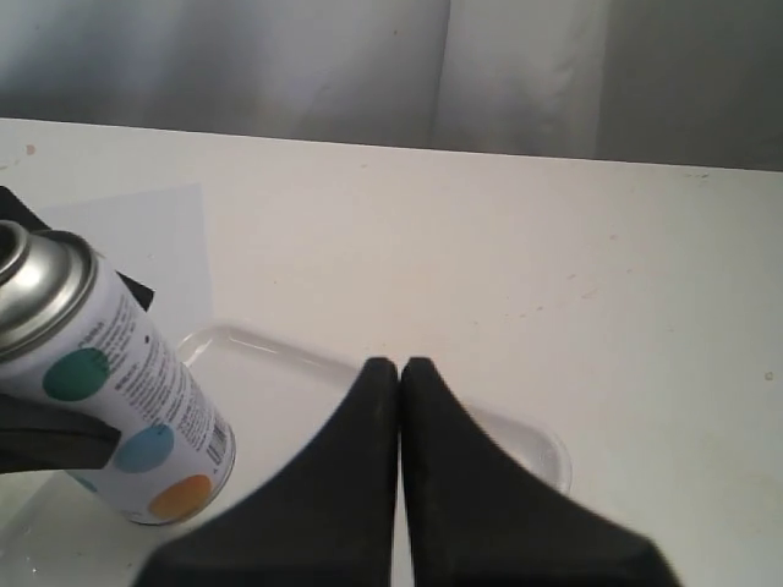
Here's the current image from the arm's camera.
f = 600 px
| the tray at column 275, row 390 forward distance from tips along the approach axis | 23 cm |
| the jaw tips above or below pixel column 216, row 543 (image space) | above |
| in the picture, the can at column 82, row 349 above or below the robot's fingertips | above |
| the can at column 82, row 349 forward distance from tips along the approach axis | 7 cm |
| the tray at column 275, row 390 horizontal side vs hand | left |
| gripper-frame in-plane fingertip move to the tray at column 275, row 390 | 7 cm to the left / 13 cm down |
